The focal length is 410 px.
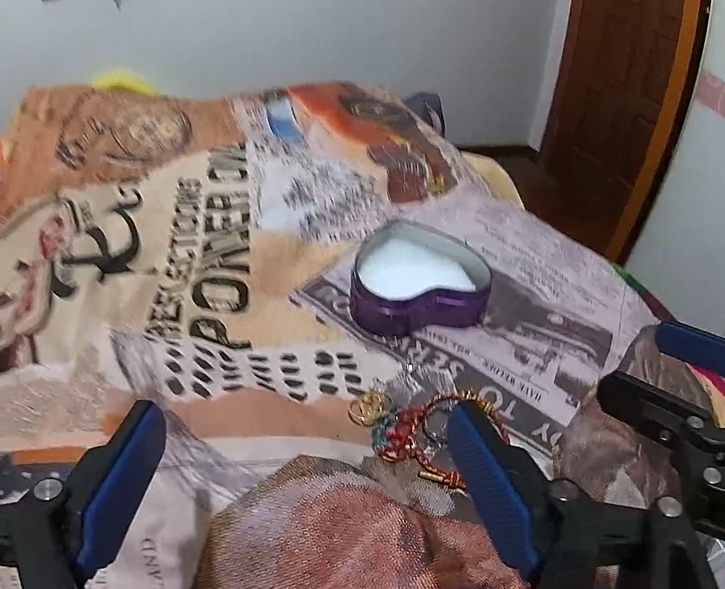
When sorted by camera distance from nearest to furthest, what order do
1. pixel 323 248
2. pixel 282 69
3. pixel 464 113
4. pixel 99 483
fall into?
1. pixel 99 483
2. pixel 323 248
3. pixel 282 69
4. pixel 464 113

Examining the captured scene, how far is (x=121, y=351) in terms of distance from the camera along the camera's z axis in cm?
18.9

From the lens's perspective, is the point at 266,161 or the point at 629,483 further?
the point at 266,161

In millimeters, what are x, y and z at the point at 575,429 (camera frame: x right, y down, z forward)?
(131, 79, 215)

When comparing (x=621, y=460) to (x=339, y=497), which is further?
(x=621, y=460)

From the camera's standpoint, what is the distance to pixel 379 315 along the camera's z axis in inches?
10.38

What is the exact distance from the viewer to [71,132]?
1.515 feet

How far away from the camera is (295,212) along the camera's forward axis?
34.6 centimetres

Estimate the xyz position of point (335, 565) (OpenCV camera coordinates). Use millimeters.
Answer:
(-7, 108, 138)

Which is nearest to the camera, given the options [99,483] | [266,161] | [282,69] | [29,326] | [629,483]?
[99,483]

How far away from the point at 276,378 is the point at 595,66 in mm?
2140

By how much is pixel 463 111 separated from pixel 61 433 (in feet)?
6.65

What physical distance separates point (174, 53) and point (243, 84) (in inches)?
11.13

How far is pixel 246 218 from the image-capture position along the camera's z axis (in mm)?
341

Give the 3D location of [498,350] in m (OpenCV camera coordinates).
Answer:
(0.092, 0.037, 0.262)

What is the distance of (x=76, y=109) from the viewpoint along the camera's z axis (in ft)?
1.56

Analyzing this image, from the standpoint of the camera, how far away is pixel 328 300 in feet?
0.98

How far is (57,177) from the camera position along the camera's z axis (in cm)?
42.4

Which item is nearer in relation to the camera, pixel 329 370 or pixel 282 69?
pixel 329 370

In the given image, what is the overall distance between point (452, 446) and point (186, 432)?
0.12 metres

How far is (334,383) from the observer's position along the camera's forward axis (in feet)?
0.77

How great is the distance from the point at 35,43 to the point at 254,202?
1.25 meters

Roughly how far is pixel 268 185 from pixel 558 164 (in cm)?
207.7
